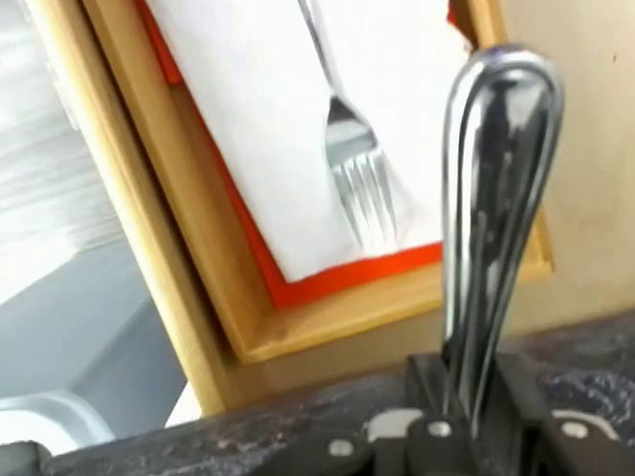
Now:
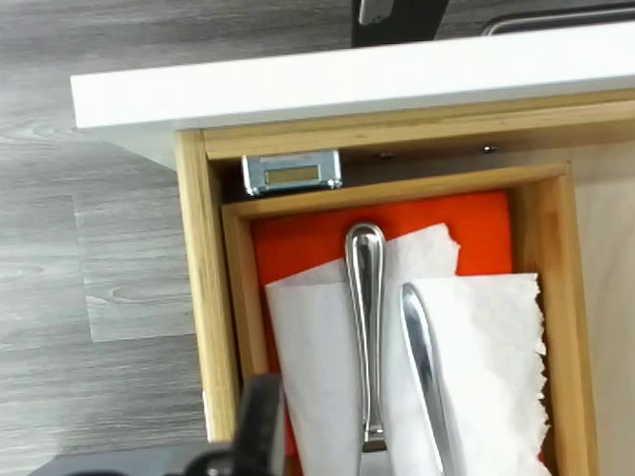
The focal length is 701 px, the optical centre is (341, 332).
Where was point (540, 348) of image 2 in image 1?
out of view
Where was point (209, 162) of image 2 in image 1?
out of view
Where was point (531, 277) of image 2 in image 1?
out of view
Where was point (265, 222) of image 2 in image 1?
out of view
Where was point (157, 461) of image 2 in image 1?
hidden
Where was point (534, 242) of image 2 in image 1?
out of view
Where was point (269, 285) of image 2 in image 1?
out of view
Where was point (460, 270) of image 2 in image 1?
out of view
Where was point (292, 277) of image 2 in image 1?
out of view
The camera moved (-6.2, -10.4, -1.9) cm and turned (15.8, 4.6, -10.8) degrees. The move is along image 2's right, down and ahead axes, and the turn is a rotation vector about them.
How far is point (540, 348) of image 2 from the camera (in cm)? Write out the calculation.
In image 1: out of view, so can't triangulate
Depth ≈ 35.1 cm
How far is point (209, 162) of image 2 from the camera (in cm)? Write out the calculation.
In image 1: out of view, so can't triangulate
Depth ≈ 29.0 cm
